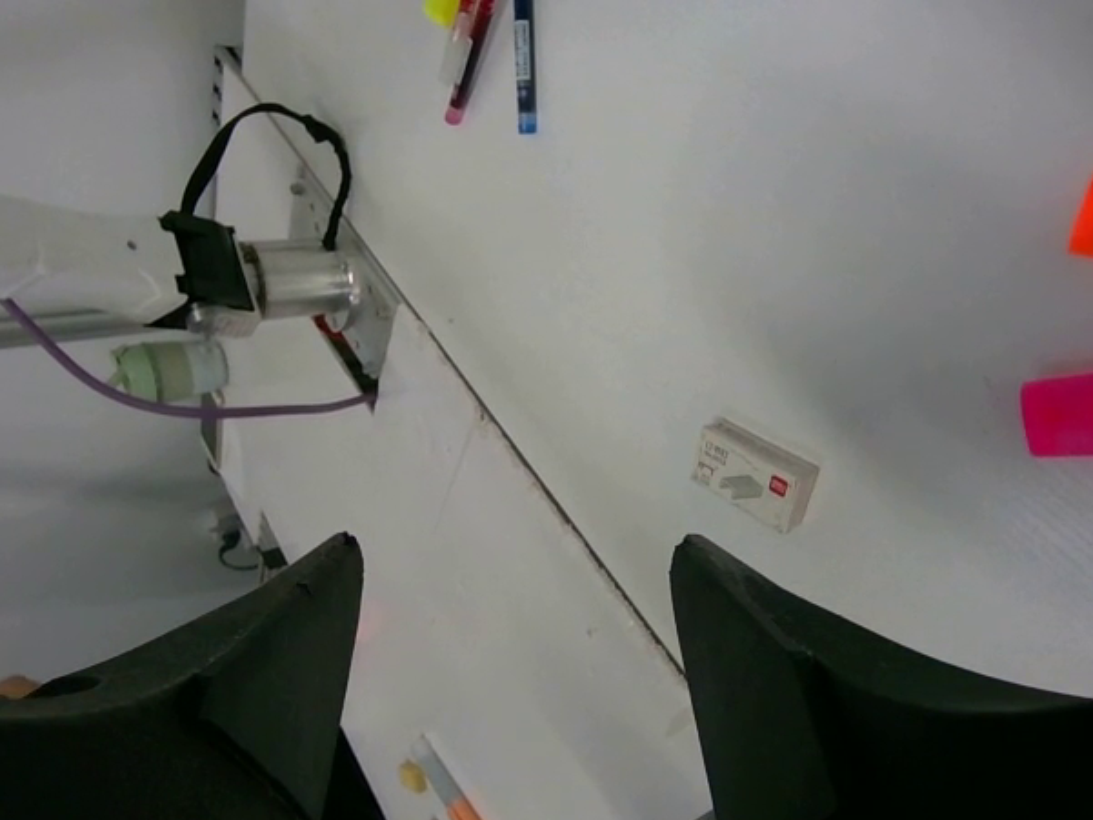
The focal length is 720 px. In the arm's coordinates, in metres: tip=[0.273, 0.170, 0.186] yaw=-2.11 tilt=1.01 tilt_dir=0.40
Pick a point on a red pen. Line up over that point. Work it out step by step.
Red pen: at (457, 99)
Where the gripper would land: (941, 395)
Offset right in the image ≈ -0.306 m
Offset up in the image ≈ 0.129 m
Image right, in the arm's axes = (cos(yaw), sin(yaw)) = (cos(-2.11), sin(-2.11)) = (-0.513, -0.858)
Image up, in the arm's axes = (-sin(yaw), cos(yaw)) = (0.858, -0.513)
Move = offset right · image right + offset up · image up = -0.306 · (-0.513, -0.858) + 0.129 · (0.858, -0.513) = (0.268, 0.196) m
New position = tip + move = (0.273, 0.170) + (0.268, 0.196) = (0.541, 0.366) m
Distance to move = √(0.268² + 0.196²) = 0.332 m
Already lined up (within 0.02 m)? 0.332 ≥ 0.02, so no
